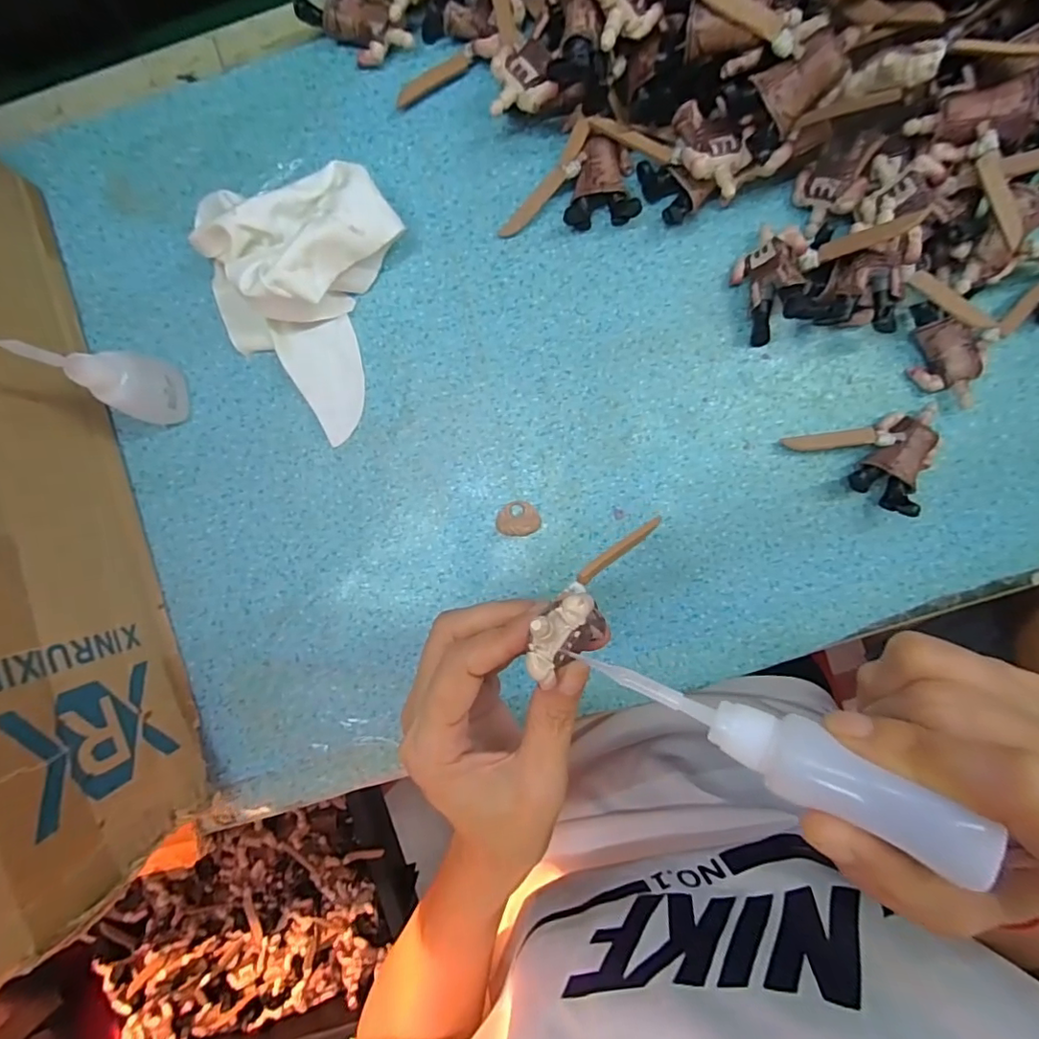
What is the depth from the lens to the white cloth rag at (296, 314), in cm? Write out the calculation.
Opposite edges: (332, 161), (332, 446)
Real size across the line of sight: about 15.3 cm
Size in the image = 446 - 161 = 285 px
Focal length: about 540 px
Distance = focal length * real size / size in the image = 540 * 15.3 / 285 = 29.0 cm
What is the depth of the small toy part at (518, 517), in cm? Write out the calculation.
Opposite edges: (495, 521), (541, 521)
Real size across the line of sight: about 2.6 cm
Size in the image = 541 - 495 = 46 px
Distance = focal length * real size / size in the image = 540 * 2.6 / 46 = 30.5 cm
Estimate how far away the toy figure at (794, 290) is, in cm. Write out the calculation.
Opposite edges: (749, 315), (830, 269)
Real size across the line of sight: about 4.9 cm
Size in the image = sqrt((830 - 749)^2 + (315 - 269)^2) = 93 px
Distance = focal length * real size / size in the image = 540 * 4.9 / 93 = 28.5 cm
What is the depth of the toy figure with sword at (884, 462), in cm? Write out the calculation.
Opposite edges: (779, 443), (939, 443)
Real size across the line of sight: about 8.6 cm
Size in the image = 939 - 779 = 160 px
Distance = focal length * real size / size in the image = 540 * 8.6 / 160 = 29.0 cm
